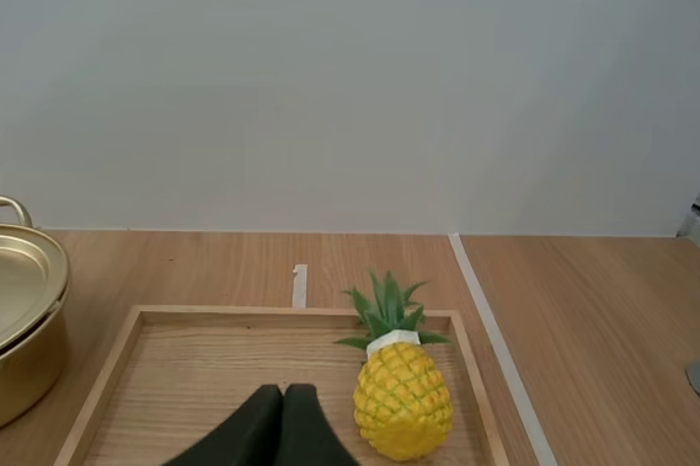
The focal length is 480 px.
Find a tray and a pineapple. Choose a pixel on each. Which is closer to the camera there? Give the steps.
Tray: at (185, 363), depth ≈ 35.4 cm
Pineapple: at (401, 396), depth ≈ 26.5 cm
Comparison: 26.5 < 35.4
Closer to the camera: pineapple
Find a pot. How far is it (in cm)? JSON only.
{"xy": [5, 271], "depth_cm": 33.3}
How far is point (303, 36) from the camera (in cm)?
40.2
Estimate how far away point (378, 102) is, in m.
0.439
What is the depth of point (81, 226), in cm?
51.1
